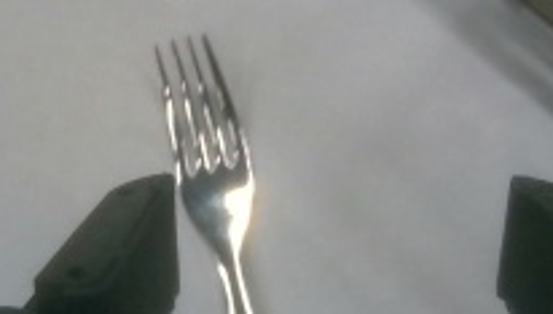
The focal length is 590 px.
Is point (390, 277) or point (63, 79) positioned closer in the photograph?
point (390, 277)

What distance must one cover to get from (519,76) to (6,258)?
179 mm

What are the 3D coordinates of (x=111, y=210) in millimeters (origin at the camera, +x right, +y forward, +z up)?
(-25, 87, -8)

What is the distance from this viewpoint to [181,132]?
197 millimetres

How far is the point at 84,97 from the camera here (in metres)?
0.204

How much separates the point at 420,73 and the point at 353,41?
25mm

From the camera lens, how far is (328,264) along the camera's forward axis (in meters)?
0.182

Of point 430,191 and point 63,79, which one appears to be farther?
point 63,79

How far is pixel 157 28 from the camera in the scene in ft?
0.685

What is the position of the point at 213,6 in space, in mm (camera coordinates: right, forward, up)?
(-22, 209, 53)

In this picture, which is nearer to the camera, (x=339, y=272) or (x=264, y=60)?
(x=339, y=272)

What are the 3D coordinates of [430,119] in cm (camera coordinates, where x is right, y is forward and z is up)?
(5.1, 19.1, 1.2)

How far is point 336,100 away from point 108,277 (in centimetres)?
13.6

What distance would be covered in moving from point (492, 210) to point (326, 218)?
2.05 inches

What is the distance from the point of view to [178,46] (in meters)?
0.206

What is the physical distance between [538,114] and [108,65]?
0.146m

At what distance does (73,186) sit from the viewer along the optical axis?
0.643 feet

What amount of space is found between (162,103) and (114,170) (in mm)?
28

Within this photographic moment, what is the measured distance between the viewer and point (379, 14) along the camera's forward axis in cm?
20.2

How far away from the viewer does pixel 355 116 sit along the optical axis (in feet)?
0.635

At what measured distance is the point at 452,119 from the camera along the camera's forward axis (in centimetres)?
19.0
